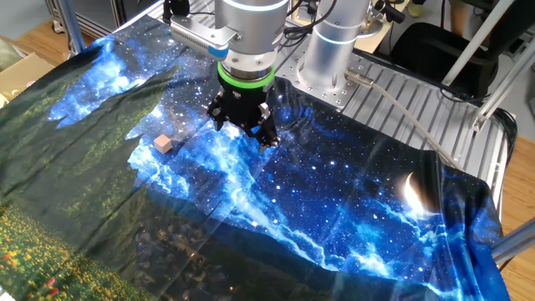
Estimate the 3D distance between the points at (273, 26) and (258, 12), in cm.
2.9
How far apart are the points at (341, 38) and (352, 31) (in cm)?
3.2
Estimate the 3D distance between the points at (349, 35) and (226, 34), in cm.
58.2
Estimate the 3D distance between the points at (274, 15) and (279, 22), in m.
0.020
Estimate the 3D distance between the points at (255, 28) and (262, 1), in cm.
4.0
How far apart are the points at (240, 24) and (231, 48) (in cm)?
4.5
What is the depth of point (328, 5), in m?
0.957
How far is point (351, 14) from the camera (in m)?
0.949
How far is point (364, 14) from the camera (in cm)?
97.3
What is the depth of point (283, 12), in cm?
50.2
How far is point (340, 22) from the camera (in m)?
0.969
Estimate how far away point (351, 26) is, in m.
0.978
